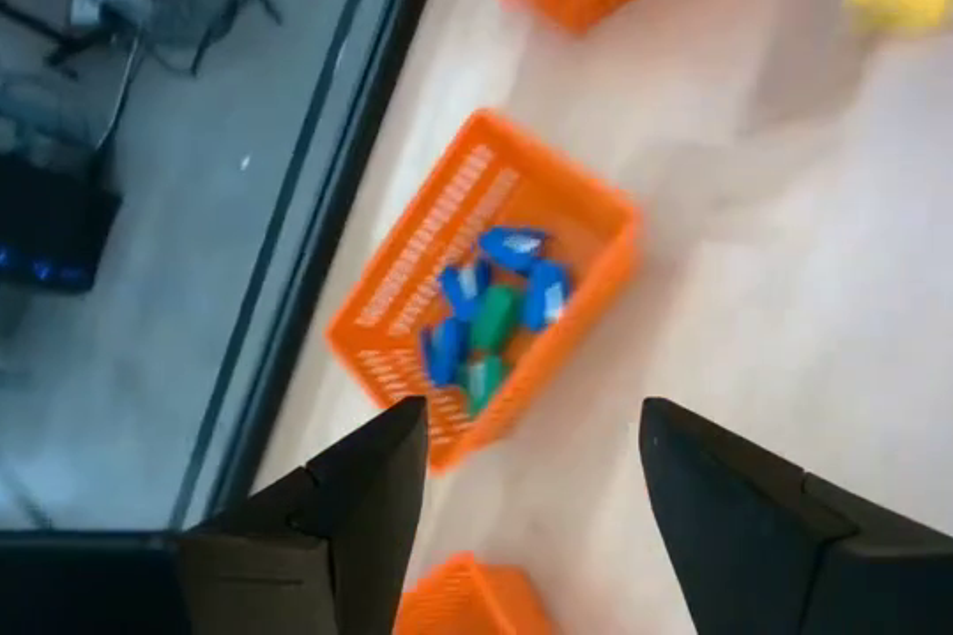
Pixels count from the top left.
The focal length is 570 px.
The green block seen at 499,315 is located 7.8 in from the end effector's fingertips.
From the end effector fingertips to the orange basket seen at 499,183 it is 9.3 in.
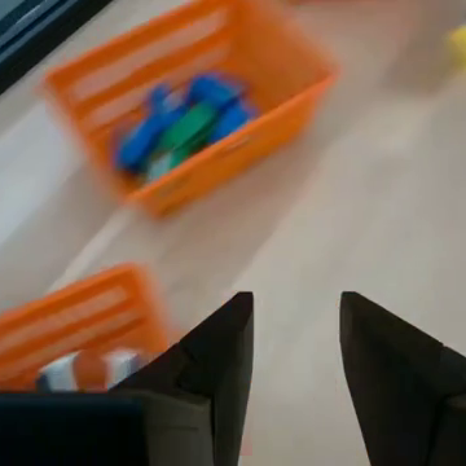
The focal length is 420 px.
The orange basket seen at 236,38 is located 10.5 in from the end effector's fingertips.
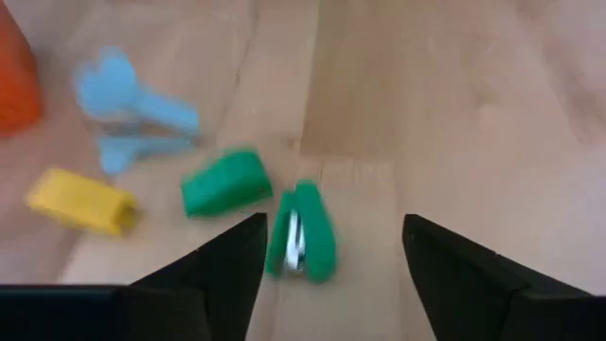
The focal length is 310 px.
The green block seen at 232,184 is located 1.8 in from the end effector's fingertips.
